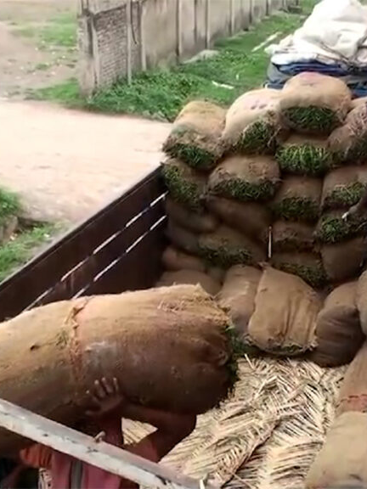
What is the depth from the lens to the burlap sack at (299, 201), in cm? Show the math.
Opposite edges: (270, 203), (321, 203)
Actual size parallel to the image plane: about 30.5 cm
Size in pixels = 321 - 270 = 51 px
Focal length: about 1020 px
Depth = focal length * actual size / size in pixels = 1020 * 30.5 / 51 = 610.0 cm
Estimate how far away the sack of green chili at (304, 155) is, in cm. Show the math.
Opposite edges: (275, 156), (331, 156)
Actual size parallel to the image plane: about 32.8 cm
Size in pixels = 331 - 275 = 56 px
Depth = focal length * actual size / size in pixels = 1020 * 32.8 / 56 = 597.4 cm
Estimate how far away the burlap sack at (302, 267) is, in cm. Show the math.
Opposite edges: (272, 254), (327, 281)
Actual size parallel to the image plane: about 37.4 cm
Size in pixels = sqrt((327 - 272)^2 + (281 - 254)^2) = 61 px
Depth = focal length * actual size / size in pixels = 1020 * 37.4 / 61 = 625.4 cm
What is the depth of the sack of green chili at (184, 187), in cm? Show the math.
Opposite edges: (161, 168), (206, 194)
Actual size parallel to the image plane: about 32.0 cm
Size in pixels = sqrt((206 - 161)^2 + (194 - 168)^2) = 52 px
Depth = focal length * actual size / size in pixels = 1020 * 32.0 / 52 = 627.7 cm
